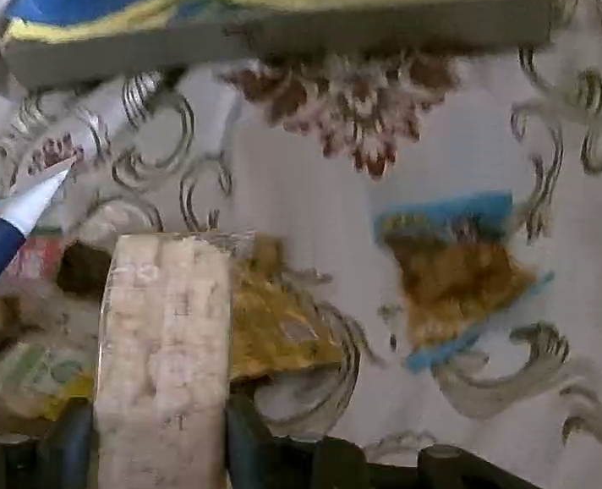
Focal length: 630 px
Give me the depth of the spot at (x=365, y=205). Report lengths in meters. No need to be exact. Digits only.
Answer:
0.32
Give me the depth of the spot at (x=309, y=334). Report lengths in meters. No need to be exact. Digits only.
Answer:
0.27
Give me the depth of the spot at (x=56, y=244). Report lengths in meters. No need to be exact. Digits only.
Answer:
0.31
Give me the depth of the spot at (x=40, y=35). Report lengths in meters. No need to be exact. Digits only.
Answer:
0.40
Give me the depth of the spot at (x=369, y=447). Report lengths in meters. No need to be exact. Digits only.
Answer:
0.23
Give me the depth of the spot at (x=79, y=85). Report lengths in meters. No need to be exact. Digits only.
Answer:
0.41
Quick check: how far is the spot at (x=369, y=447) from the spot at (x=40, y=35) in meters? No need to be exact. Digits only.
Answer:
0.35
